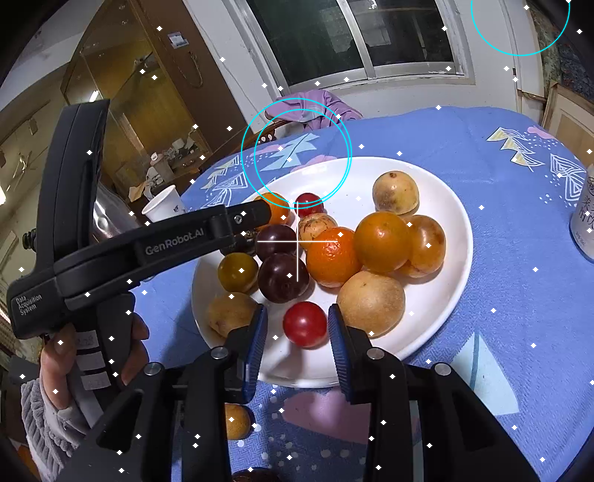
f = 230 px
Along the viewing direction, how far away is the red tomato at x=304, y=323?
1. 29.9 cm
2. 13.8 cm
2
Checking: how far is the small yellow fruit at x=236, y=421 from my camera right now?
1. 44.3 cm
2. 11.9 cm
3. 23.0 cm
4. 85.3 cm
2
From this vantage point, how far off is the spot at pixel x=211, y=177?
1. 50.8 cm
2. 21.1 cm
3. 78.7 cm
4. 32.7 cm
1
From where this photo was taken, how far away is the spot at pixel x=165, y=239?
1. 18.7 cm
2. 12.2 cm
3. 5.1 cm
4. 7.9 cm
4
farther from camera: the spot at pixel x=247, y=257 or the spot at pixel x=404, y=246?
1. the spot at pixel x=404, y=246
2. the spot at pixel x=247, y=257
2
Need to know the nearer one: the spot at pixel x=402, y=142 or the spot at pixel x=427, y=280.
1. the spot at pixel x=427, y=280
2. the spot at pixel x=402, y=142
1
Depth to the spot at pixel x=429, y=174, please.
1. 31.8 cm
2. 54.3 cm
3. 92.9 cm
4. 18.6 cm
4
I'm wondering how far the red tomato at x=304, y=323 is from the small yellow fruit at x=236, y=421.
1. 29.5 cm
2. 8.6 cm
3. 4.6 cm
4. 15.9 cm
2
